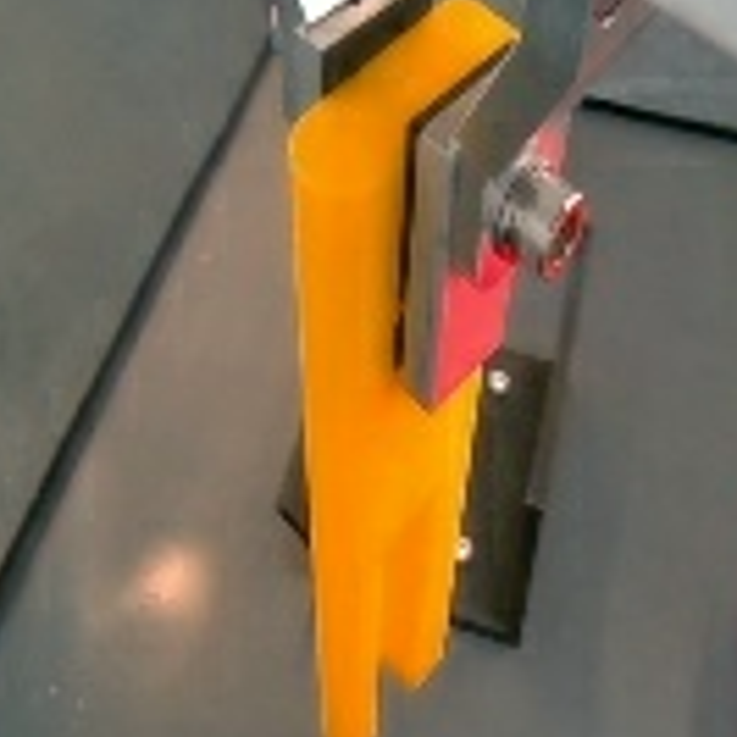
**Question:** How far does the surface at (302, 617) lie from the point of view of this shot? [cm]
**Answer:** 37.1

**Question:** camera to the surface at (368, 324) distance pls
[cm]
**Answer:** 13.6

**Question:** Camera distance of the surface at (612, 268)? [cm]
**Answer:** 47.5

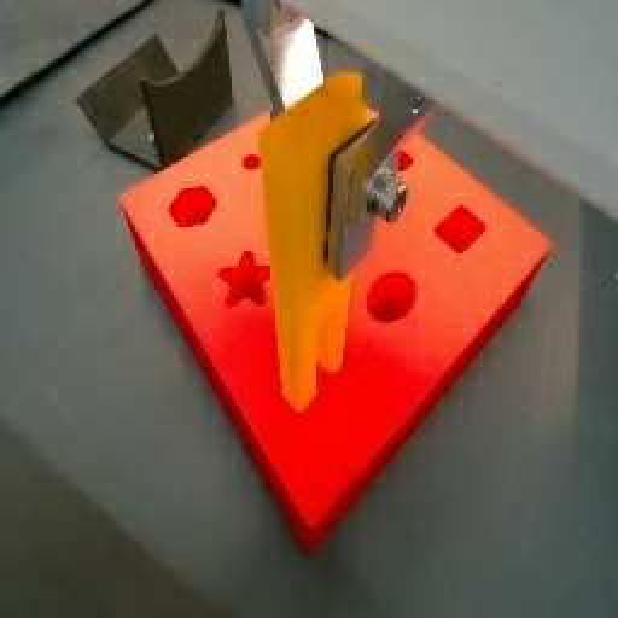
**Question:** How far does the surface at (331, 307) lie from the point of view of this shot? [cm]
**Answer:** 16.7

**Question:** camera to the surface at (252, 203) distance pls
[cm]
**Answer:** 27.9

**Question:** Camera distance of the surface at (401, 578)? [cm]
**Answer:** 21.2

